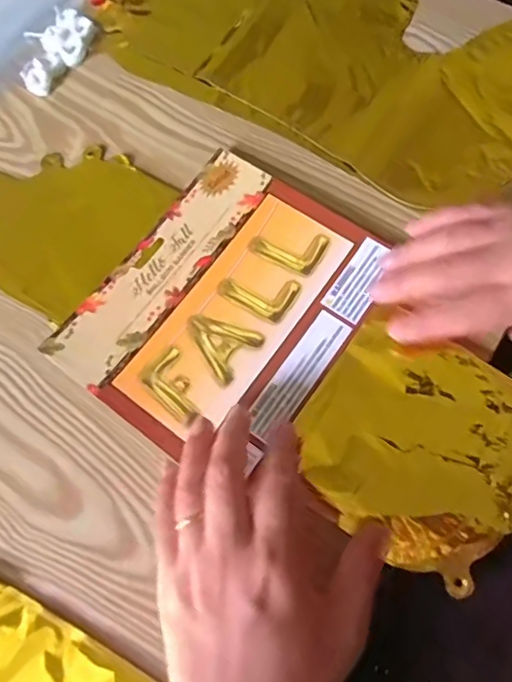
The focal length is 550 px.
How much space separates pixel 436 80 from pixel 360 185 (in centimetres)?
11.8

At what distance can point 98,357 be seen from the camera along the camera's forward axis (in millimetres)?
368

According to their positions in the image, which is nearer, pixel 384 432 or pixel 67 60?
pixel 384 432

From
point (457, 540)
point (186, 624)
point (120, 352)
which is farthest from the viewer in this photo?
point (120, 352)

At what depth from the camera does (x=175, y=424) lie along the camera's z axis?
347 mm

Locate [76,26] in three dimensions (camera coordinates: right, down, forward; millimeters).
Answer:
(-154, -271, 458)

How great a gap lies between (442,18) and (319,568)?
1.411ft

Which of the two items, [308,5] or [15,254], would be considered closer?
[15,254]

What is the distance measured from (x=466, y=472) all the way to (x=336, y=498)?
0.248ft

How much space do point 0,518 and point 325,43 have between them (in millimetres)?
421

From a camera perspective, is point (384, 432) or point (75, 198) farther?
point (75, 198)

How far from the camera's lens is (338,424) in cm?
33.0

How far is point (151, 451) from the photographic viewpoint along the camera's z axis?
34.4cm

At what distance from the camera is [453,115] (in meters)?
0.398

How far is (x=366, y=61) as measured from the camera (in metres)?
0.427

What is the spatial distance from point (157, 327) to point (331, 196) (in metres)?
0.154

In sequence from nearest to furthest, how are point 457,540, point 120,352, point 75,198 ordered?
point 457,540 < point 120,352 < point 75,198

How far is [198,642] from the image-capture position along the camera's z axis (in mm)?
256

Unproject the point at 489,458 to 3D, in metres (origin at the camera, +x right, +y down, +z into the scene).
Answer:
(0.135, 0.067, 0.313)

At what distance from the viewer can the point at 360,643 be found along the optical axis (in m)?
0.281

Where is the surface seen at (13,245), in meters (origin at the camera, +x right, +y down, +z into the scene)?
(-0.175, -0.070, 0.403)

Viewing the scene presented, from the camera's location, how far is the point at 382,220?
37.4cm

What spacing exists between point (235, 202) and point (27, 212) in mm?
157
